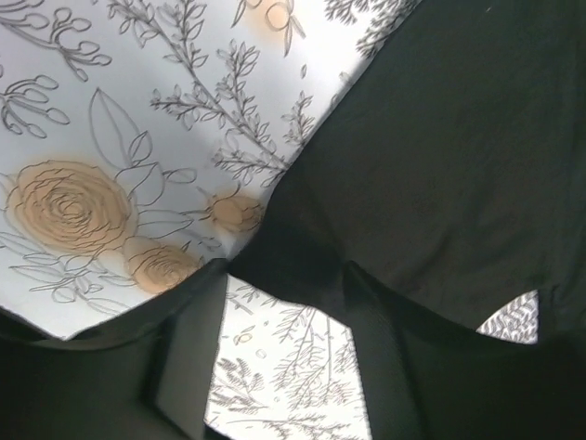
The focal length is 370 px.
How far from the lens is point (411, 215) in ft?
0.51

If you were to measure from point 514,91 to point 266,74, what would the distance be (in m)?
0.09

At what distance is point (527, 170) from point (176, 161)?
5.44 inches

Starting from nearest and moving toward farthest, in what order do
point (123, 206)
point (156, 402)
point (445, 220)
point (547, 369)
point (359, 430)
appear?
point (547, 369) < point (156, 402) < point (123, 206) < point (445, 220) < point (359, 430)

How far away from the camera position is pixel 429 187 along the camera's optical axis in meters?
0.15

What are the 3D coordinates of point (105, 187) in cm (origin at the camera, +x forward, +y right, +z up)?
(12.2, -6.4, 1.1)

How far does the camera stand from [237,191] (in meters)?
0.13

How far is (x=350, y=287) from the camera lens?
5.39 inches

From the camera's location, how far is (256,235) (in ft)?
0.47

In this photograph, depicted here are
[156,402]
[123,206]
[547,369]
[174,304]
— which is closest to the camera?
[547,369]

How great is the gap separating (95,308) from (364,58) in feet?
0.47

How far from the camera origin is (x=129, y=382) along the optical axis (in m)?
0.06

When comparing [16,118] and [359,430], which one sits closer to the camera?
[16,118]

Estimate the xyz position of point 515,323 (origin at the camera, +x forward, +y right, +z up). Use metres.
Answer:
(0.217, 0.133, -0.062)

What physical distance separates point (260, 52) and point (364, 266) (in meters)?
0.10

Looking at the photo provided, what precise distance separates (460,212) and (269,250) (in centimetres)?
8.3

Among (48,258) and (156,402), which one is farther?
(48,258)

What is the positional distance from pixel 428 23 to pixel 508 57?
3.2cm

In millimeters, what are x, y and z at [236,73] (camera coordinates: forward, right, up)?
(110, -17, 44)

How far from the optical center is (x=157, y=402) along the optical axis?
74mm

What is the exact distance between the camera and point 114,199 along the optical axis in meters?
0.12

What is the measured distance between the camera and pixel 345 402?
0.761ft

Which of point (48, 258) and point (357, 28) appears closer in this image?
point (357, 28)
